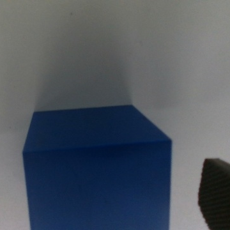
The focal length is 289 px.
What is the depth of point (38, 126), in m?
0.133
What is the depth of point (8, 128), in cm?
15.3
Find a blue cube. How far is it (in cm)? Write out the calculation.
Position in the image: (96, 167)
Edges: (24, 167), (170, 167)
Size in pixels = 170 − 24 = 146 px
Real size ≈ 5.4 cm
Distance = focal length × real size ÷ size in pixels = 289 × 5.4 ÷ 146 = 10.7 cm
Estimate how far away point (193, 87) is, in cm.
15.2
